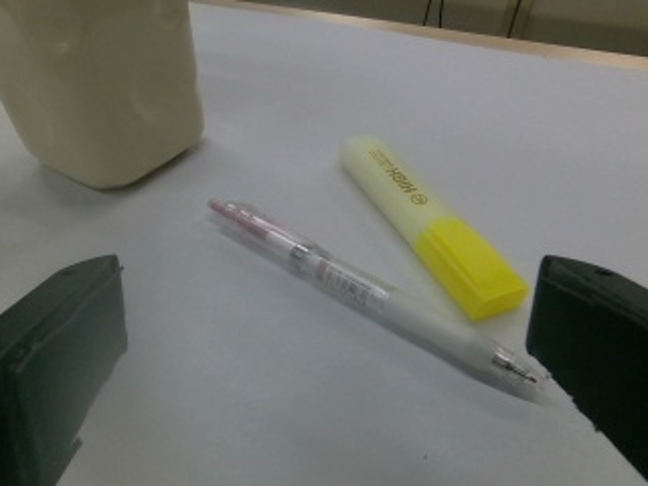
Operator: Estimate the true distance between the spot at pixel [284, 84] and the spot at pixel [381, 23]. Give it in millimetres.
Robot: 240 millimetres
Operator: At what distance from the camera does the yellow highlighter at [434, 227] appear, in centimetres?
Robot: 18.2 centimetres
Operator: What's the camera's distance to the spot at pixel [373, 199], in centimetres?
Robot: 21.3 centimetres
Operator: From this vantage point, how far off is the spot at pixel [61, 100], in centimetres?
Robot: 17.6 centimetres
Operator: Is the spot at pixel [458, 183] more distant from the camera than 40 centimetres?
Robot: No
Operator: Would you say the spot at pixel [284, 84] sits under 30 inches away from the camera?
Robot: Yes
